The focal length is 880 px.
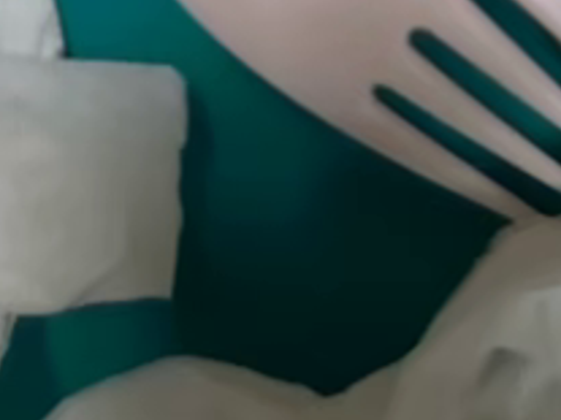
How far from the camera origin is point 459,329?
3.08 inches

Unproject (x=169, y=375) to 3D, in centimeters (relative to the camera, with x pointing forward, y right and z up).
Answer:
(9.1, -1.1, -1.7)

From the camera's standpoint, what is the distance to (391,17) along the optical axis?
73 mm

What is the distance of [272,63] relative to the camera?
0.077 metres

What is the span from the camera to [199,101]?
0.302ft

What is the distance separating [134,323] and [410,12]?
0.046 meters

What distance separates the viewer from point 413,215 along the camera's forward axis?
0.090 meters

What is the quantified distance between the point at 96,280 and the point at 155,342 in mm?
17

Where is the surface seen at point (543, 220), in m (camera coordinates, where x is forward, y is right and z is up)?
(0.082, 0.025, -0.001)

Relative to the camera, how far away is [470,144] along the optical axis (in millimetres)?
79

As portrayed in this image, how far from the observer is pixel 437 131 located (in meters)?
0.078

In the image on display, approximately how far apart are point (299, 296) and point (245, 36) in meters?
0.030

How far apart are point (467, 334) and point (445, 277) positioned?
0.56 inches

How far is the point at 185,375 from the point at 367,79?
0.119 ft

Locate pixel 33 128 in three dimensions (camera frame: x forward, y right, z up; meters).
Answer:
(0.082, -0.022, 0.007)

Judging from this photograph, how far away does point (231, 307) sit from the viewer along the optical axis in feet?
0.317

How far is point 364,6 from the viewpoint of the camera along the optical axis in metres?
0.073
